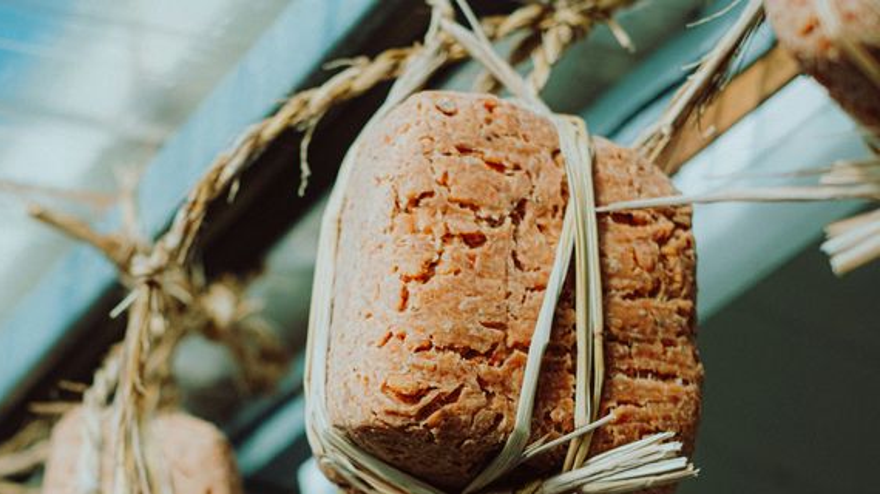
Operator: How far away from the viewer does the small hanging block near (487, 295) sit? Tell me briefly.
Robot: Maybe 96.9cm.
